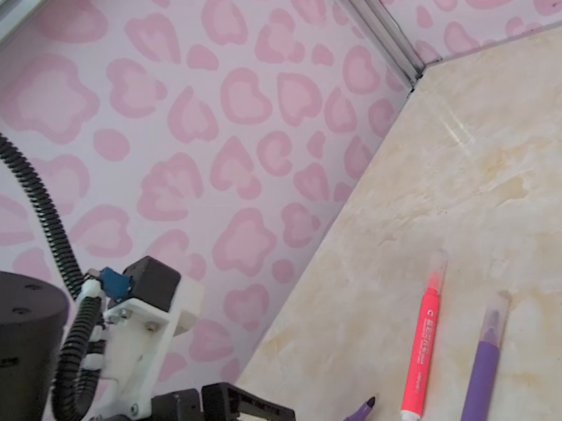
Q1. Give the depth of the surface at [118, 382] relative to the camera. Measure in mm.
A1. ~282 mm

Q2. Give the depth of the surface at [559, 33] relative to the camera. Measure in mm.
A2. ~439 mm

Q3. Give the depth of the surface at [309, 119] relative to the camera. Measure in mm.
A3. ~678 mm

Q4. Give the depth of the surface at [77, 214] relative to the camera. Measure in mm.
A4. ~579 mm

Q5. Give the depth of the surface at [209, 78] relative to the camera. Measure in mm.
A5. ~622 mm

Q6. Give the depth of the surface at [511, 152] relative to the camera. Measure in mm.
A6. ~392 mm

